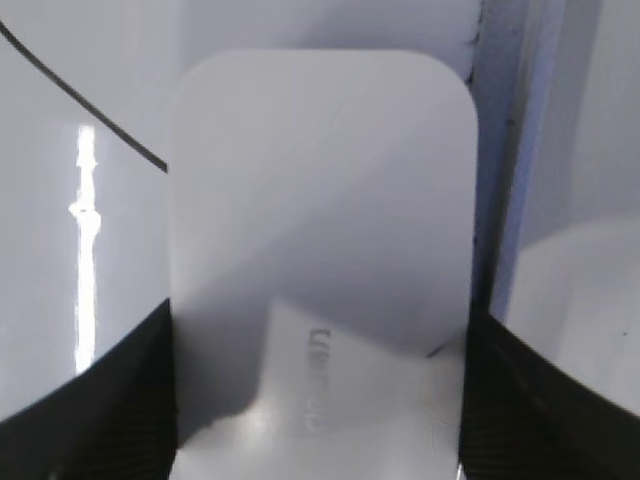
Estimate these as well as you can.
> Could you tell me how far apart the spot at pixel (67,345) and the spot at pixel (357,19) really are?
Around 0.131m.
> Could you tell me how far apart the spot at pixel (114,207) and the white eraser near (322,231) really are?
Around 0.076m.
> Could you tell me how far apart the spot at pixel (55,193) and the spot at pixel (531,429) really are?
Around 0.137m.
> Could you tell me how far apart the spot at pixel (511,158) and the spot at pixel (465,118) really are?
Around 0.035m.
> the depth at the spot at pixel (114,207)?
Around 0.145m.
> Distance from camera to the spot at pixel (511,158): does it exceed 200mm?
No.
